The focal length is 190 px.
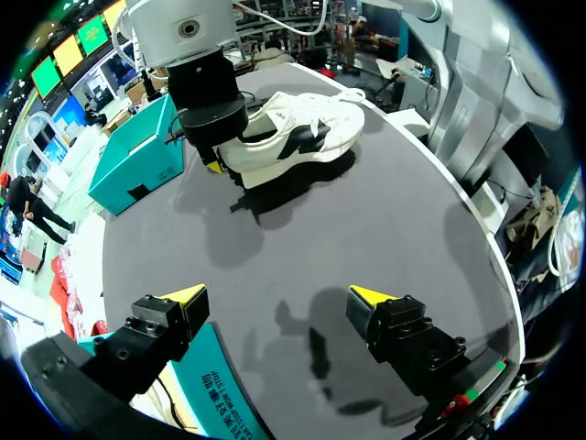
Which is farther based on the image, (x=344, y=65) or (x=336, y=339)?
(x=344, y=65)

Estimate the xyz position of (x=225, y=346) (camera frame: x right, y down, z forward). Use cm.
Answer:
(-10.3, 22.2, 26.9)

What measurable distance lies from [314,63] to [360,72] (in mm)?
741

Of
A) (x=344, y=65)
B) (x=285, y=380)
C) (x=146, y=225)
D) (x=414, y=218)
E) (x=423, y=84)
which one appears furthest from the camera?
(x=344, y=65)

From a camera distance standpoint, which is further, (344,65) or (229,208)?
(344,65)

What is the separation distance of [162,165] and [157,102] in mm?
366

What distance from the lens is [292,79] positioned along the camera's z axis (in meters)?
0.69

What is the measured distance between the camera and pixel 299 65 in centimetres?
78.9

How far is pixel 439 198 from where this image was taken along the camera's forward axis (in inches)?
13.43

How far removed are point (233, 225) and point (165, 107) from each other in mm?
470

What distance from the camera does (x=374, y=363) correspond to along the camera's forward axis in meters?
0.22

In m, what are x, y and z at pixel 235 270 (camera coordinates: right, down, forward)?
(-0.090, 0.095, 0.333)

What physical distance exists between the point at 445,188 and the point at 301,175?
362 millimetres

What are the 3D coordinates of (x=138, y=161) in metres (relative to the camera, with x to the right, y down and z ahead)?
(-0.376, -0.144, 0.377)

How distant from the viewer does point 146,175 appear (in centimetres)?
42.1

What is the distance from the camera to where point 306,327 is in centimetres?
27.3

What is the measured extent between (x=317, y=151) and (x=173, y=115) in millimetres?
554

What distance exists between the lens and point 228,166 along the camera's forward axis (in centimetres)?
29.2

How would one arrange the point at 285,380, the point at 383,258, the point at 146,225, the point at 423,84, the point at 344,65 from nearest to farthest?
the point at 285,380
the point at 383,258
the point at 146,225
the point at 423,84
the point at 344,65

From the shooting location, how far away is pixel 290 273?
31.9 cm

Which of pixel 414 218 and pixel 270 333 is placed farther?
pixel 414 218

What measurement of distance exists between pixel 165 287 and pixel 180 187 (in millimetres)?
258

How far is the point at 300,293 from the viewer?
301 mm
